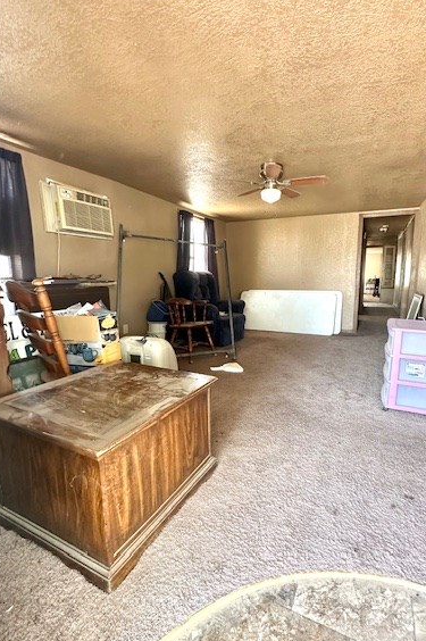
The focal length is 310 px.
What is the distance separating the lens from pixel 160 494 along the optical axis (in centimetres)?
137

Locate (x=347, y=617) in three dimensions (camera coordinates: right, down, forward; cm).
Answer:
(43, 96, 102)

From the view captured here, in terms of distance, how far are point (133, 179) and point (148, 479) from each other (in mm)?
3202

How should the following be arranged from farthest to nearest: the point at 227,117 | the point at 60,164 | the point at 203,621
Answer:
the point at 60,164 → the point at 227,117 → the point at 203,621

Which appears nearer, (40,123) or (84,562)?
(84,562)

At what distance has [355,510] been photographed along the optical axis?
1473 millimetres

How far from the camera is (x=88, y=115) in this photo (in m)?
2.05

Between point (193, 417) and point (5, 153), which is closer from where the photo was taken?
point (193, 417)

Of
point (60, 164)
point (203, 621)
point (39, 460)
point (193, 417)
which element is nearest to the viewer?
point (203, 621)

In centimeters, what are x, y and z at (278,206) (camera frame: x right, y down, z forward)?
(103, -178, 490)

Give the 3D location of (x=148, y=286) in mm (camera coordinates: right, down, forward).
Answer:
(-890, -459, 4332)

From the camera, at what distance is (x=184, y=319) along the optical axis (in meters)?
3.97

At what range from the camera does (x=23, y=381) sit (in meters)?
1.79

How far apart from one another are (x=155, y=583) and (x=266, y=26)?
2.21m

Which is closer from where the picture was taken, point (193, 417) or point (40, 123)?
point (193, 417)

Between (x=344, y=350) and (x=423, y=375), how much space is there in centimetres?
199

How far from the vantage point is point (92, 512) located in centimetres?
110

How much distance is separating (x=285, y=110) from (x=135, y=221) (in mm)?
2447

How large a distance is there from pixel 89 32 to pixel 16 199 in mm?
1649

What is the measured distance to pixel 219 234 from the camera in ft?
20.4

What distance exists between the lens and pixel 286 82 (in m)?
1.70

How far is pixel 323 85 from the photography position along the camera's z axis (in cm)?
174

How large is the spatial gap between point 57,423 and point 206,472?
866 millimetres
